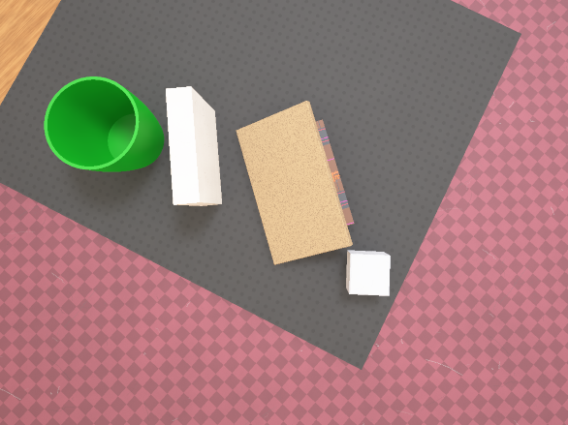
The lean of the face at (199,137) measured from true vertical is 1 degree.
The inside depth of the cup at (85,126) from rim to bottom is 8 centimeters.
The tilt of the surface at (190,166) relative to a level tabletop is 0 degrees.
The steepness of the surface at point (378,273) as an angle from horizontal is 0 degrees.
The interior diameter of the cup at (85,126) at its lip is 7 centimeters.
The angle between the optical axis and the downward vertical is 4 degrees.
